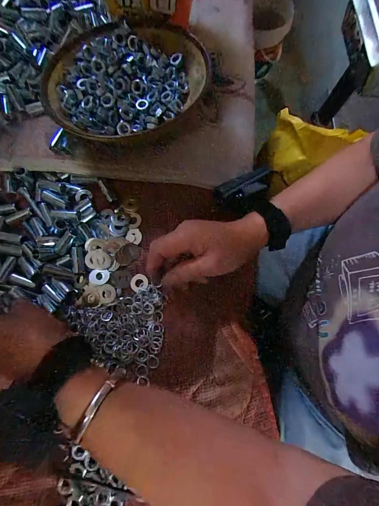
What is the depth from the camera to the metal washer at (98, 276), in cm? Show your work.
Opposite edges: (88, 277), (109, 277)
True span parallel to the image plane ≈ 2.5 cm
Span in pixels = 109 - 88 = 21 px
Focal length ≈ 250 px
Depth = focal length · true span / span in pixels = 250 · 2.5 / 21 = 29.8 cm
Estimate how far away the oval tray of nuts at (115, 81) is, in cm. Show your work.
Opposite edges: (41, 78), (210, 78)
True span parallel to the image plane ≈ 21.6 cm
Span in pixels = 210 - 41 = 169 px
Depth = focal length · true span / span in pixels = 250 · 21.6 / 169 = 32.0 cm
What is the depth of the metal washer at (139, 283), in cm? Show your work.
Opposite edges: (137, 273), (137, 292)
True span parallel to the image plane ≈ 2.2 cm
Span in pixels = 292 - 273 = 19 px
Depth = focal length · true span / span in pixels = 250 · 2.2 / 19 = 28.9 cm
